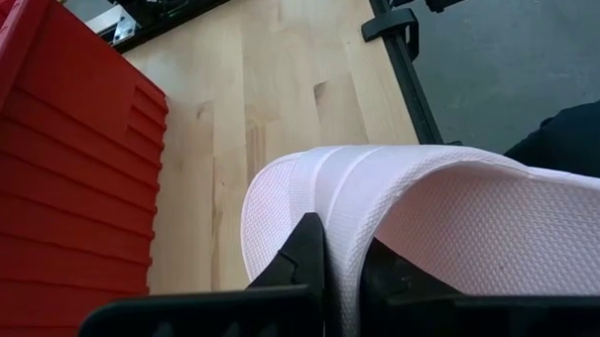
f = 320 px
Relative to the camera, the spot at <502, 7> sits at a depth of 128.3 centimeters.
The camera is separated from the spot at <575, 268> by 10.4 centimeters.
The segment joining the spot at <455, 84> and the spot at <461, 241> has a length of 126.5 centimeters.
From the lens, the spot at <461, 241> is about 12.1 centimeters away.
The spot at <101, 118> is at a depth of 35.4 centimeters.
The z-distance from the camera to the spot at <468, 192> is 11.5 centimeters.
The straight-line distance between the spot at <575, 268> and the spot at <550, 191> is 2.7 centimeters.
